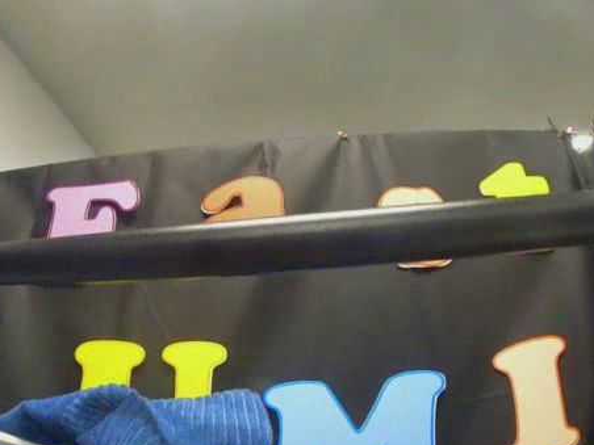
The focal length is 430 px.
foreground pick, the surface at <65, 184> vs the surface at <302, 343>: The surface at <302, 343>.
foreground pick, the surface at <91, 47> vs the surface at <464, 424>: The surface at <464, 424>.
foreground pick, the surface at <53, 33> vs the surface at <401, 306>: The surface at <401, 306>.
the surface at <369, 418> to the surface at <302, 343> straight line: 0.20 m.
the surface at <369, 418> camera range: 0.65 m.
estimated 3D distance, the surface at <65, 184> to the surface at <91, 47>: 1.67 m.
